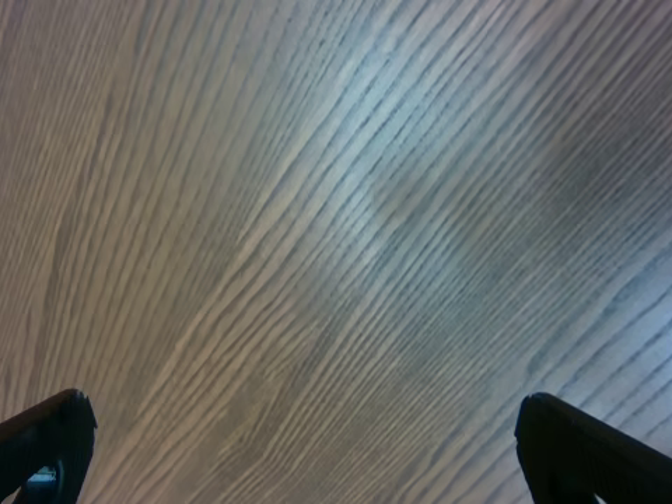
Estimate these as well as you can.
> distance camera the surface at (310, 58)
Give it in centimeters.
23.1 centimeters.
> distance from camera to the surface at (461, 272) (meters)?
0.237 meters.
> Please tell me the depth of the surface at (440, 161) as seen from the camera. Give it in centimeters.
22.6 centimeters.
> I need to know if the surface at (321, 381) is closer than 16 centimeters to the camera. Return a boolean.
False
